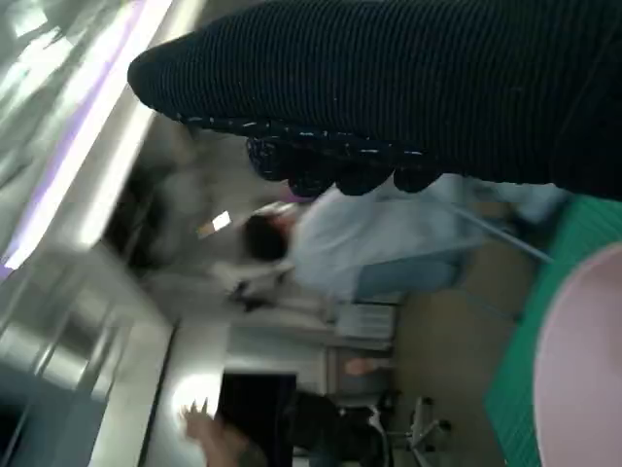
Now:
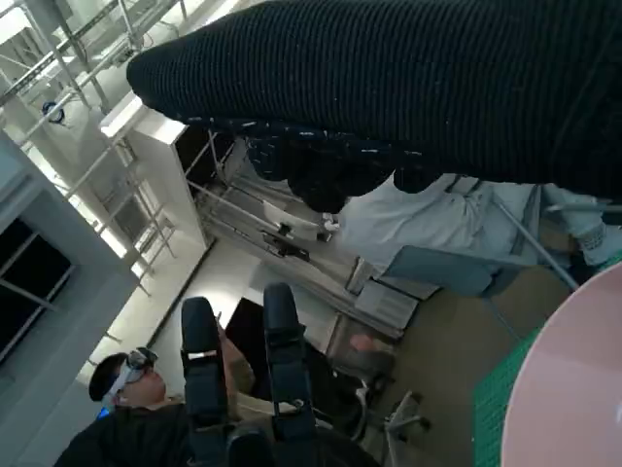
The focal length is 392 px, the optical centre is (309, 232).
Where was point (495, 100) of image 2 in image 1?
on the gripper
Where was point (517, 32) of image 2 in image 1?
on the gripper
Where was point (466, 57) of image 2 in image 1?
on the gripper
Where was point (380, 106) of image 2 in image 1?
on the gripper
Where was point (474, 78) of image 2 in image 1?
on the gripper
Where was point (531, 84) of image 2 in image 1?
on the gripper
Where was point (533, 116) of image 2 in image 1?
on the gripper
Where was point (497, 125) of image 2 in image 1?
on the gripper
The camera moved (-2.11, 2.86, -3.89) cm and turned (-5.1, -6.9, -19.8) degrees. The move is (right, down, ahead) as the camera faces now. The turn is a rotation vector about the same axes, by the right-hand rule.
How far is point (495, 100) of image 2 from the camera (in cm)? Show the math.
In image 1: it moves with the camera, so can't triangulate
Estimated depth: about 7.0 cm
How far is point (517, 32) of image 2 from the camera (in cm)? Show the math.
In image 1: it moves with the camera, so can't triangulate
Estimated depth: about 6.6 cm
